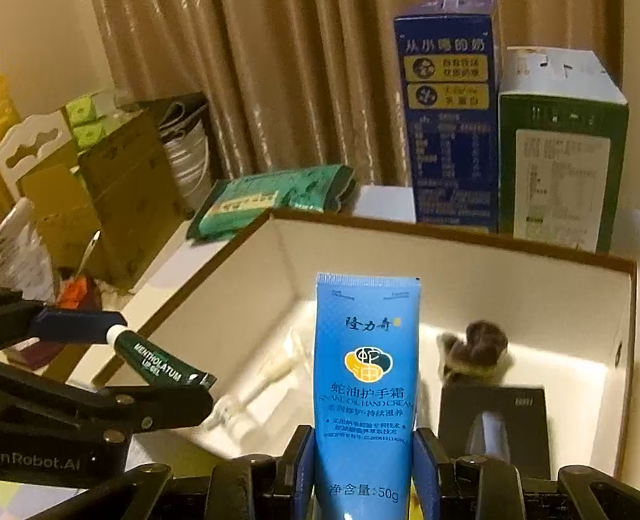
the spot at (x=153, y=56) camera depth: 1.56 m.
the spot at (x=58, y=119) depth from viewpoint: 1.28 m.
the spot at (x=159, y=184) z-depth: 1.33 m.
the spot at (x=198, y=79) depth value: 1.50 m.
which farther the spot at (x=600, y=356) or the spot at (x=30, y=94): The spot at (x=30, y=94).
